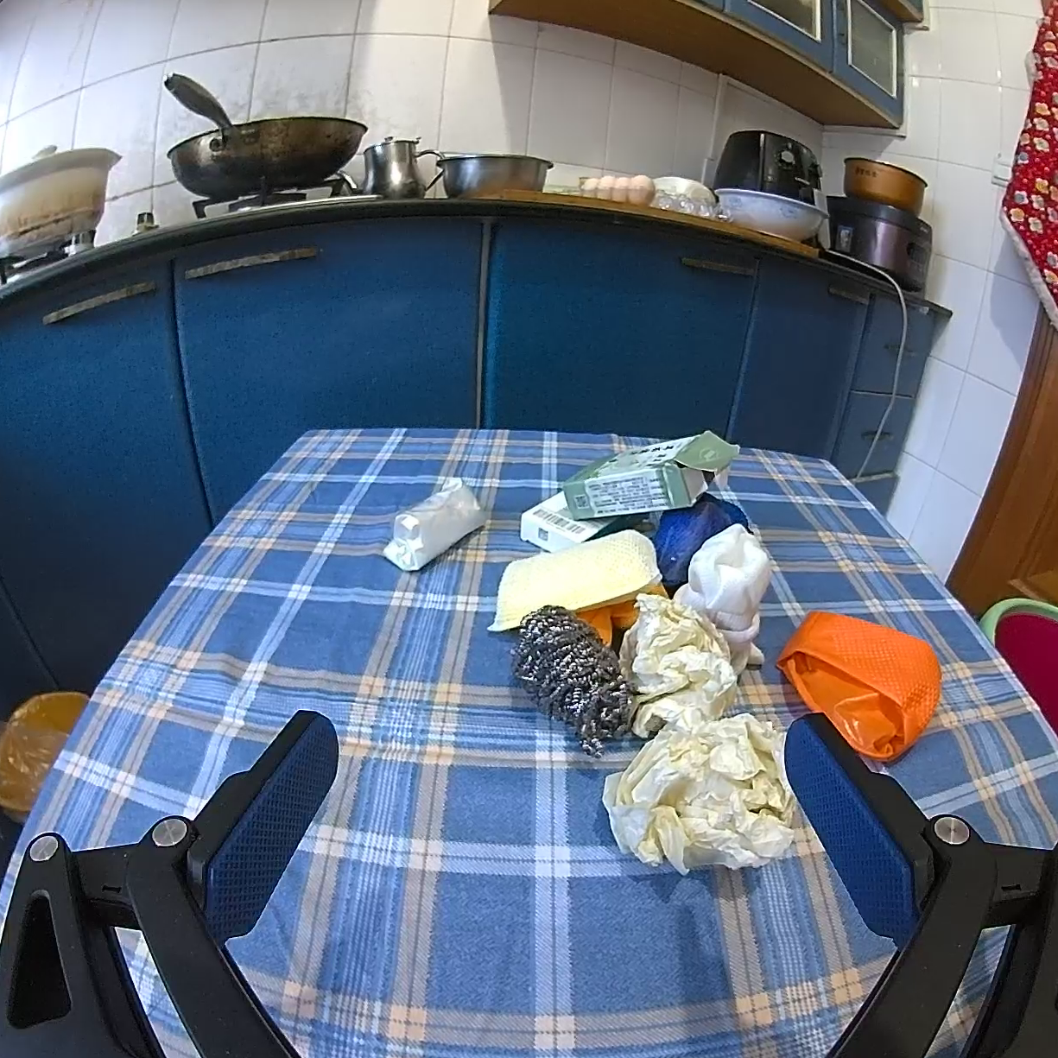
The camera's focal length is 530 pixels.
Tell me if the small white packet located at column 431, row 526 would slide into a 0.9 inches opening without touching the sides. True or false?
false
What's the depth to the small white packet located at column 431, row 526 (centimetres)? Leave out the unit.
31.9
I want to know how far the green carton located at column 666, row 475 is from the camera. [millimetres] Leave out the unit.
292
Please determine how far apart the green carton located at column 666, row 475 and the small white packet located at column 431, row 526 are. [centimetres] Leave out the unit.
14.3
